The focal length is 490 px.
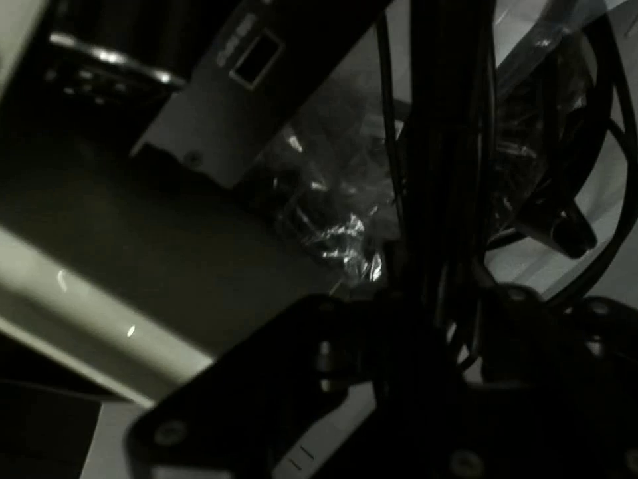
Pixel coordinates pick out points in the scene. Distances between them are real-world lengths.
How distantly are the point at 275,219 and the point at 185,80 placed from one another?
0.096 m

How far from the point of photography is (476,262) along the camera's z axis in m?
0.143

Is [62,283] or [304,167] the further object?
[304,167]

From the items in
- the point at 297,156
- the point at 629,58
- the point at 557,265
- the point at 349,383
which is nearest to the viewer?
the point at 349,383

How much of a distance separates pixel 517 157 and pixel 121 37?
0.684ft

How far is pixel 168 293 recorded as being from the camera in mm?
140

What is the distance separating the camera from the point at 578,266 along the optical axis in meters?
0.341

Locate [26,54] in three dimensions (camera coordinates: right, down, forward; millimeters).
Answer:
(-60, -38, 104)

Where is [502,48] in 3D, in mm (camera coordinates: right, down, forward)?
(85, -89, 223)

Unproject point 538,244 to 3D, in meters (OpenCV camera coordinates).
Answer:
(0.154, 0.003, 0.335)

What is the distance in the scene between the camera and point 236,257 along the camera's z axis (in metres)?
0.175

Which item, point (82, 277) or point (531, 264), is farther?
point (531, 264)

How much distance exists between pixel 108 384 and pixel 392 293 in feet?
0.251

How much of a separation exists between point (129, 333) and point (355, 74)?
0.458 feet

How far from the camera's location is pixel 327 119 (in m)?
0.211

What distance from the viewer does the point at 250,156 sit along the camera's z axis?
0.144 metres

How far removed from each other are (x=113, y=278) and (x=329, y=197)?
104 mm

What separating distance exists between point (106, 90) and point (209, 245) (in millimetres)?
60

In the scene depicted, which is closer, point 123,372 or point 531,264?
point 123,372

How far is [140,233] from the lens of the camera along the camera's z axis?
149mm

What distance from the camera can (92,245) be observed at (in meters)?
0.134

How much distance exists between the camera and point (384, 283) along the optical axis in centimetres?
22.6

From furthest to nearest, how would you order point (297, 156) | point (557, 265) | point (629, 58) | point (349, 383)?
point (557, 265), point (629, 58), point (297, 156), point (349, 383)
